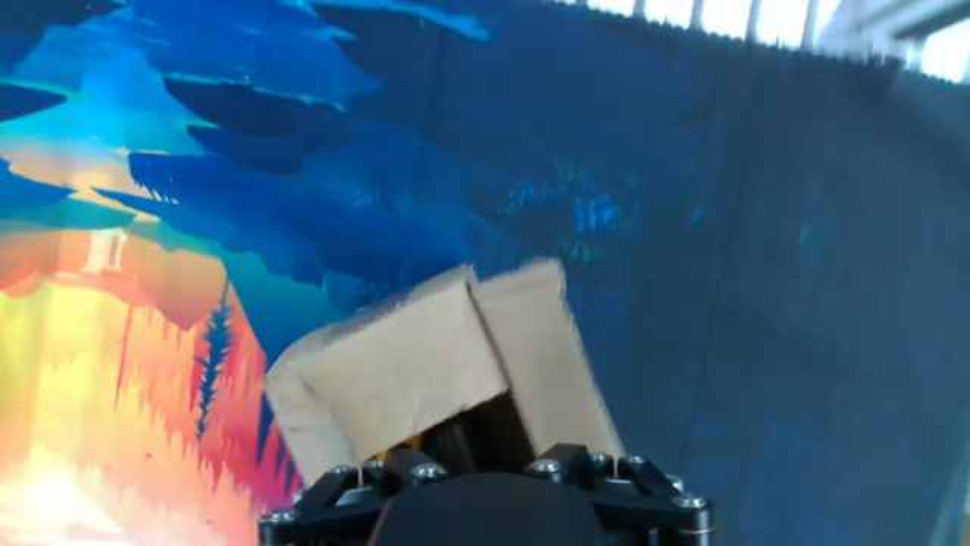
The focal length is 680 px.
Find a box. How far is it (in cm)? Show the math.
Pixel: (466, 349)
Edge pixels: (270, 401), (583, 354)
Span in pixels = √((583 − 270)² + (401 − 354)²) = 317 px
True span ≈ 14.8 cm
Distance from the camera = focal length × true span ÷ span in pixels = 680 × 14.8 ÷ 317 = 31.7 cm
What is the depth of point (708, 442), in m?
0.494
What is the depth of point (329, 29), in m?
0.453
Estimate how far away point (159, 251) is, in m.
0.456
